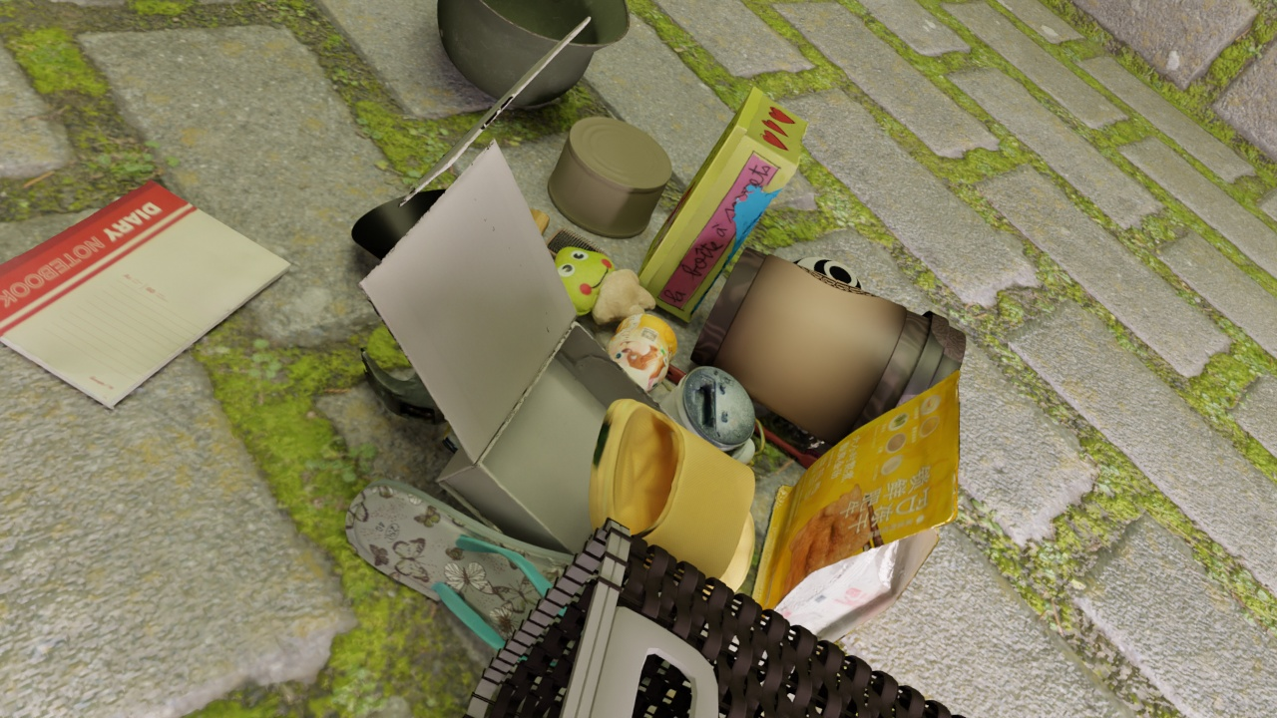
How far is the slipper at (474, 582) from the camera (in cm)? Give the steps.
Edges: (374, 482), (528, 616)
Real size across the view ≈ 14.4 cm
Apparent size = √((528 − 374)² + (616 − 482)²) = 204 px
Focal length ≈ 920 px
Distance = focal length × real size ÷ apparent size = 920 × 14.4 ÷ 204 = 64.9 cm
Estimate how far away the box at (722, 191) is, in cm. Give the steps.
Edges: (788, 112), (658, 306)
Real size across the view ≈ 24.2 cm
Apparent size = √((788 − 658)² + (306 − 112)²) = 234 px
Distance = focal length × real size ÷ apparent size = 920 × 24.2 ÷ 234 = 95.1 cm
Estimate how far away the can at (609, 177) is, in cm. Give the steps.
Edges: (633, 125), (585, 230)
Real size across the view ≈ 13.2 cm
Apparent size = √((633 − 585)² + (230 − 125)²) = 115 px
Distance = focal length × real size ÷ apparent size = 920 × 13.2 ÷ 115 = 105.6 cm
